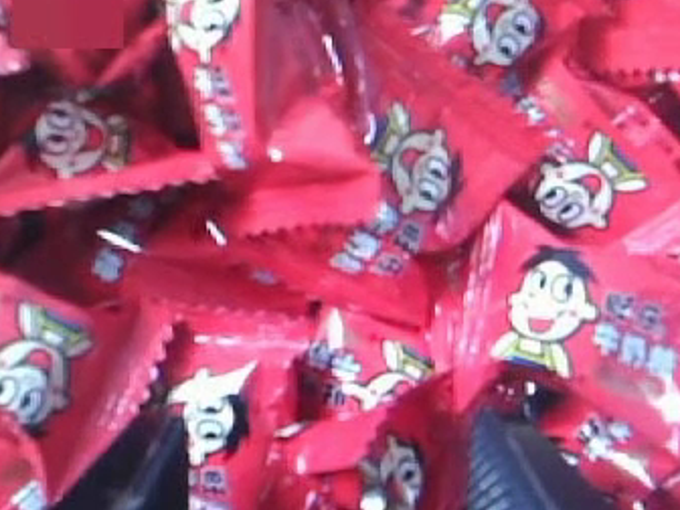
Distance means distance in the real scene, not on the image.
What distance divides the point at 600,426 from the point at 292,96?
6.3 centimetres

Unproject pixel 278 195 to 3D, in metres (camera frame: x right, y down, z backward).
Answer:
(-0.008, -0.008, -0.133)

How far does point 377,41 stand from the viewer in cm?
13.1

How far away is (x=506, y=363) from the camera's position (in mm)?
131

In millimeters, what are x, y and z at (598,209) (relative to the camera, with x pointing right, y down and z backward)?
(37, -7, -145)

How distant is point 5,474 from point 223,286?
3.8 cm

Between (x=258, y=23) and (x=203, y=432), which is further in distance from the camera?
(x=203, y=432)

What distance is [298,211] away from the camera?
0.427ft

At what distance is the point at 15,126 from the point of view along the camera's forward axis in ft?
0.425

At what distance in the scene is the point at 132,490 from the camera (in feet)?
0.312

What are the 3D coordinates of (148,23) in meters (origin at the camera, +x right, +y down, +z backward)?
(-0.026, -0.031, -0.134)

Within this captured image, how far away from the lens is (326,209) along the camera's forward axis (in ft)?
0.414

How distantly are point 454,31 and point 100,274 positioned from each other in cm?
6.1

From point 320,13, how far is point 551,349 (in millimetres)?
52

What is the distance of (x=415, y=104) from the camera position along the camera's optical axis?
0.133 m

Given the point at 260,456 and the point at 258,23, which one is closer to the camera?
the point at 258,23

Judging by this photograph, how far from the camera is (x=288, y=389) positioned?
0.140 meters

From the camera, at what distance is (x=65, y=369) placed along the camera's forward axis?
0.129 metres
